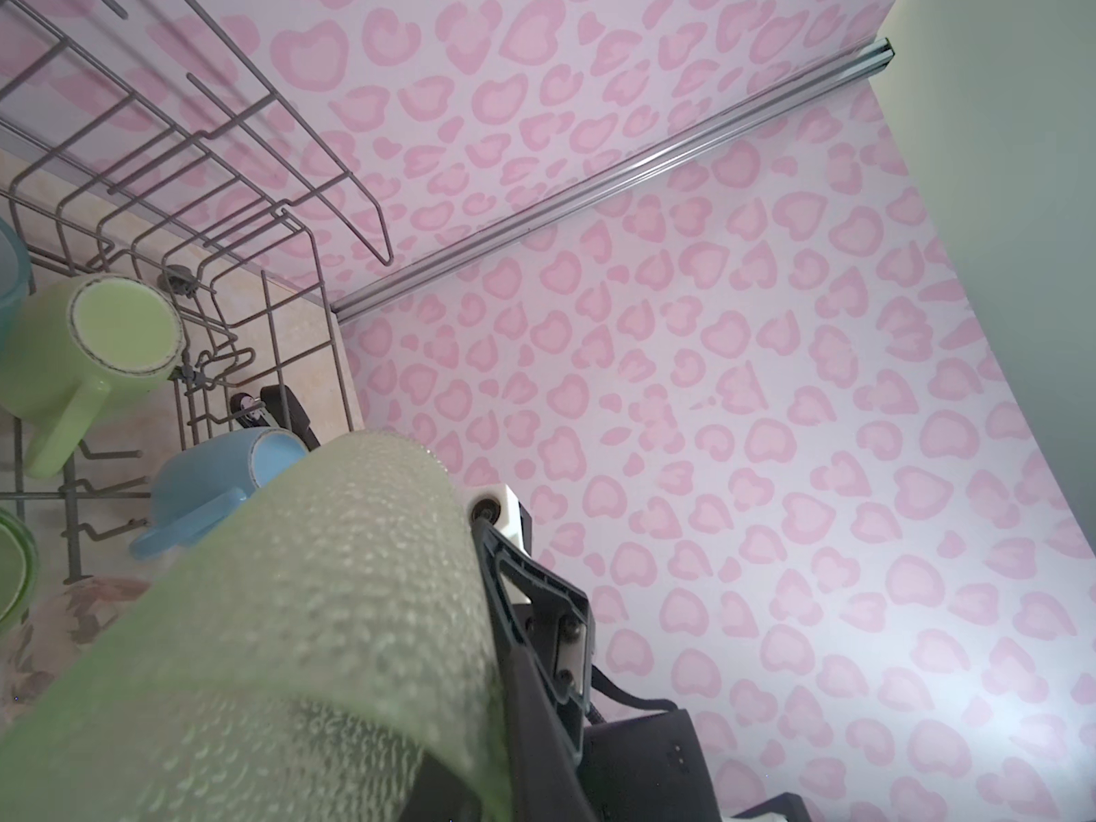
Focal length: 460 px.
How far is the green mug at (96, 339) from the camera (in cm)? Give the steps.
Real span: about 11.4 cm
Edge pixels: (10, 412), (156, 290)
Span in the image = sqrt((156 - 10)^2 + (412 - 290)^2) = 190 px
Depth = focal length * real span / span in the image = 460 * 11.4 / 190 = 27.6 cm
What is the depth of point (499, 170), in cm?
67.9
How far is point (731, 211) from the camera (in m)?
0.742
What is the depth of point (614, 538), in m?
0.756
